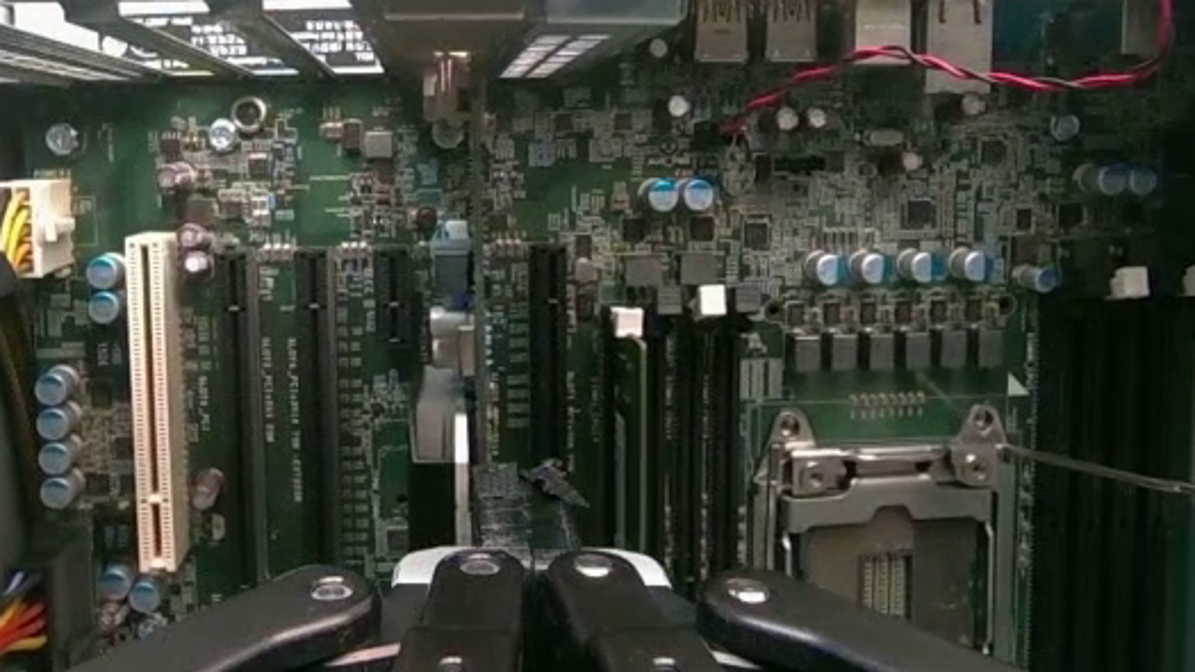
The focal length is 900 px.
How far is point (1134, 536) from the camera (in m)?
0.254
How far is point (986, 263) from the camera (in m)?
0.241
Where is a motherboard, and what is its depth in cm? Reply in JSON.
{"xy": [351, 329], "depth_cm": 23.9}
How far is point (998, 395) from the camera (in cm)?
25.0
